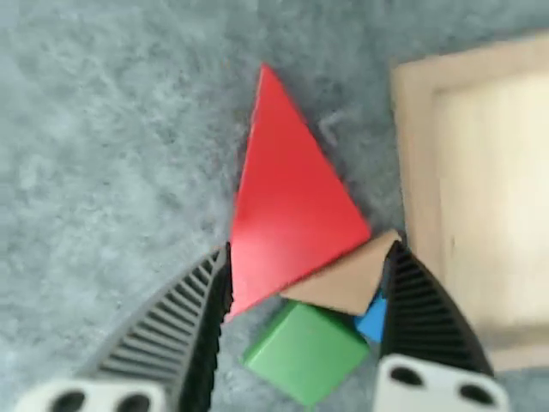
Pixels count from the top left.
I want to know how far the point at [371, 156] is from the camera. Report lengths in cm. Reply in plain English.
The range from the camera to the point at [371, 156] is 14.4 centimeters.
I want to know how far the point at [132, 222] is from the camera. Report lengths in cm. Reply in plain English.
The range from the camera to the point at [132, 222] is 14.4 centimeters.
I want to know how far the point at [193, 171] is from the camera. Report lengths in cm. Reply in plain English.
The range from the camera to the point at [193, 171] is 14.1 centimeters.
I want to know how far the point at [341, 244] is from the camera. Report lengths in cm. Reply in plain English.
The range from the camera to the point at [341, 244] is 14.5 centimeters.
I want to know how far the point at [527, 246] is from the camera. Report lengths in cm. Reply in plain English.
The range from the camera to the point at [527, 246] is 15.5 centimeters.
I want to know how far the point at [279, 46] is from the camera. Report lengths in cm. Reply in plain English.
The range from the camera to the point at [279, 46] is 13.1 centimeters.
